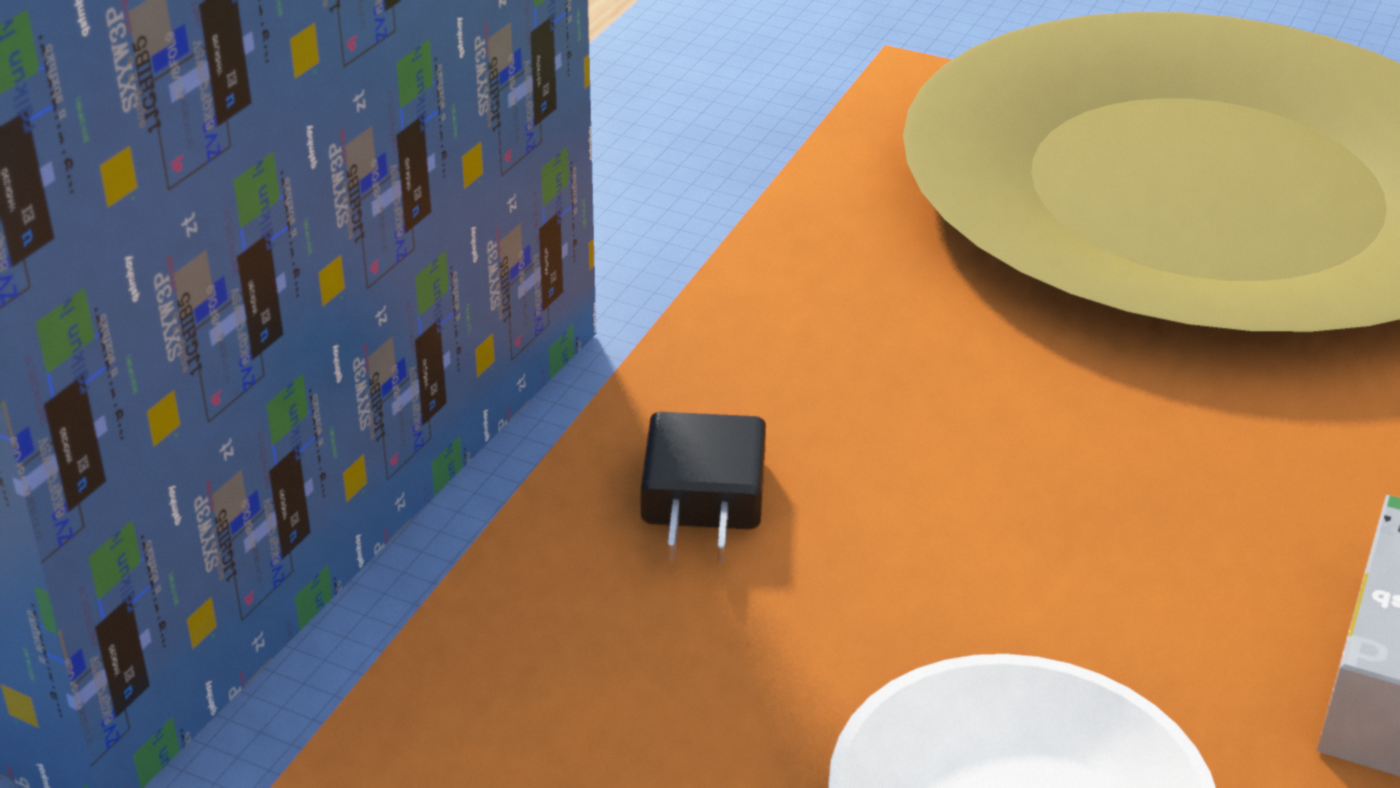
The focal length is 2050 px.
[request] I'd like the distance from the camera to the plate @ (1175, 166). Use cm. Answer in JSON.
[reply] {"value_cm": 68.6}
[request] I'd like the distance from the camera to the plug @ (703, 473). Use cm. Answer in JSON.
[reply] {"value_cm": 53.7}
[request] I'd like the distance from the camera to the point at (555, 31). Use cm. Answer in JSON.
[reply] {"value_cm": 53.5}
